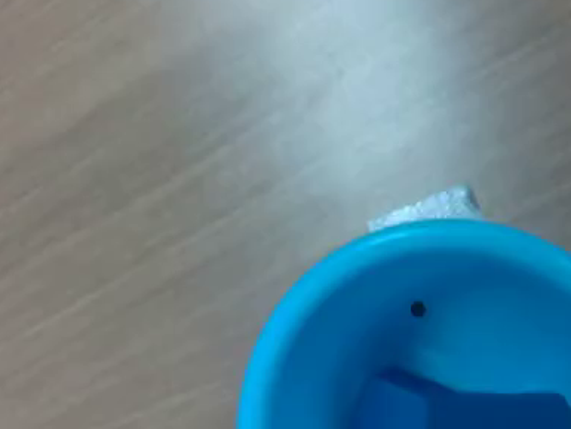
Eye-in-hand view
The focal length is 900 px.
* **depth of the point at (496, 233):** 193 millimeters
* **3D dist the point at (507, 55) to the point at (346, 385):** 108 millimeters
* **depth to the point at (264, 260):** 294 millimeters
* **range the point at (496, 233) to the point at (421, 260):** 25 millimeters
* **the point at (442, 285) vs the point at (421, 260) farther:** the point at (442, 285)
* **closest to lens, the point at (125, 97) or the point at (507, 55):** the point at (507, 55)
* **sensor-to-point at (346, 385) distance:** 248 millimeters
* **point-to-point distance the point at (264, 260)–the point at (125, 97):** 77 millimeters
